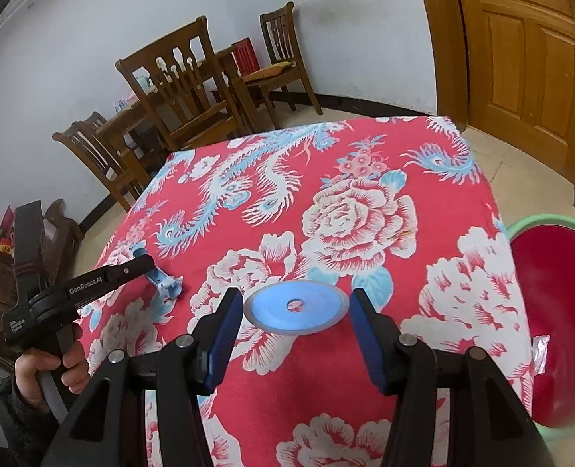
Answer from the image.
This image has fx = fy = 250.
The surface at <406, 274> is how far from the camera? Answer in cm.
approximately 17.0 centimetres
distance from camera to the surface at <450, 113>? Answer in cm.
approximately 95.4 centimetres
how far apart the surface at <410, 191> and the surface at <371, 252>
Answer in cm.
approximately 8.4 centimetres
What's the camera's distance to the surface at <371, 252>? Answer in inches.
approximately 7.6 inches
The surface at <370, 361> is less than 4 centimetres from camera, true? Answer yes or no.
no
